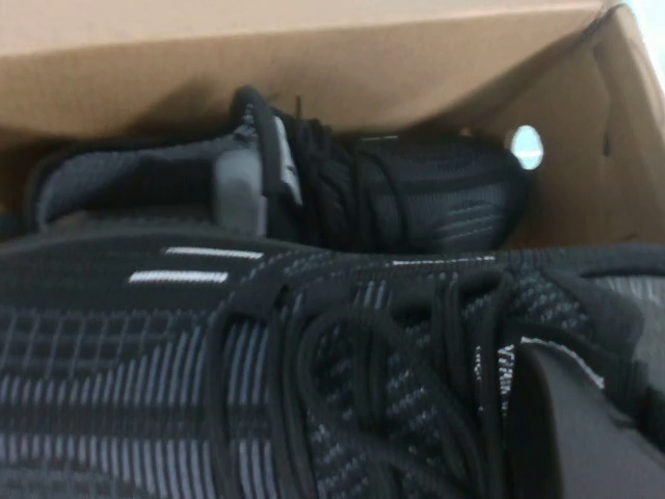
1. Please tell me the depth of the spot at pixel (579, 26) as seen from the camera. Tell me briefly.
Looks like 26.7 centimeters.
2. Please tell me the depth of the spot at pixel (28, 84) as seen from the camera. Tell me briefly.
Looks like 21.8 centimeters.
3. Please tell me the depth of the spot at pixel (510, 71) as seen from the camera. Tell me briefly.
Looks like 29.4 centimeters.
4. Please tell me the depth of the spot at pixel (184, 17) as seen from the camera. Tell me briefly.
Looks like 21.7 centimeters.
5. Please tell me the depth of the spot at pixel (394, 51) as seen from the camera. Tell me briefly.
Looks like 25.3 centimeters.
